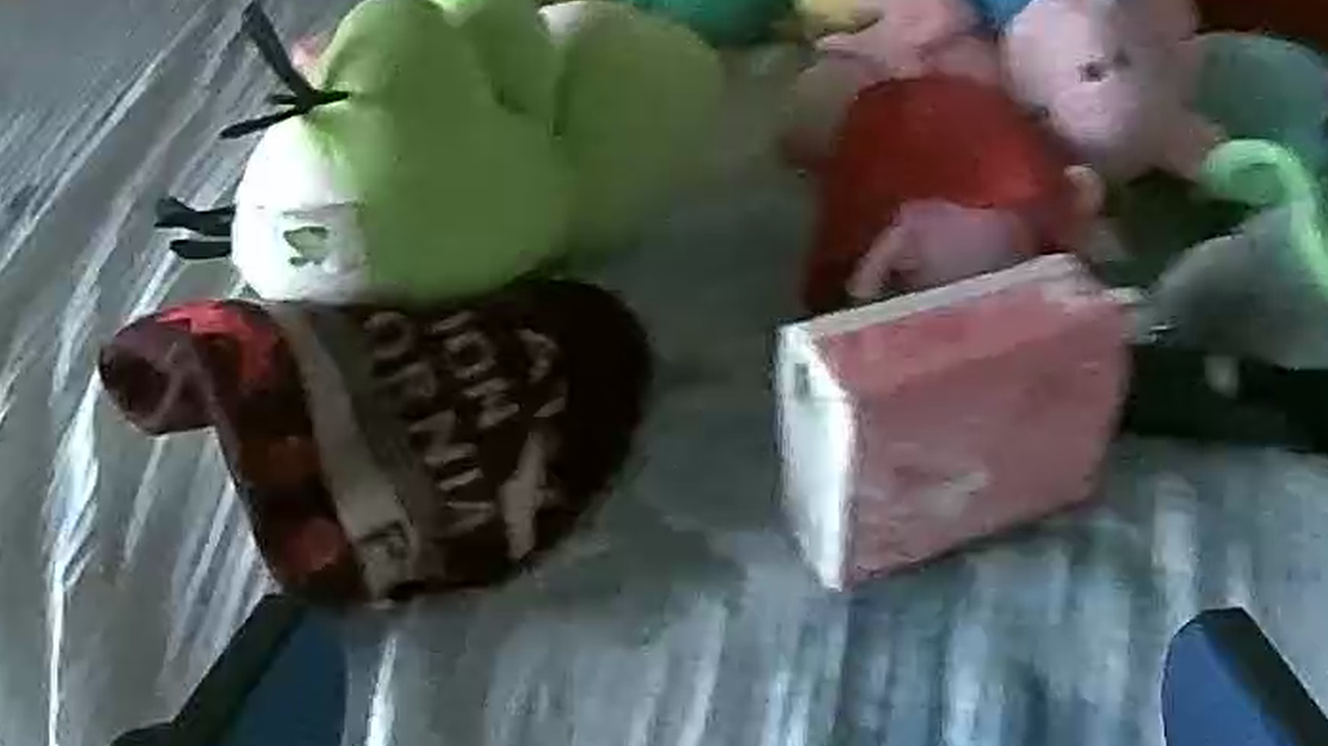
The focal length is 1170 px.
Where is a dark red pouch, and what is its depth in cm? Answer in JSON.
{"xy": [385, 429], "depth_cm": 35.7}
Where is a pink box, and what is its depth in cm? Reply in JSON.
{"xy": [948, 429], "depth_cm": 37.4}
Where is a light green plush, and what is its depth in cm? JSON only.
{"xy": [442, 134], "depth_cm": 37.5}
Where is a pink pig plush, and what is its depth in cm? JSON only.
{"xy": [1098, 44], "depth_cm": 47.4}
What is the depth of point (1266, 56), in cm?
53.6
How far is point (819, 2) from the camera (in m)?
0.601
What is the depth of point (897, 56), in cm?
51.8
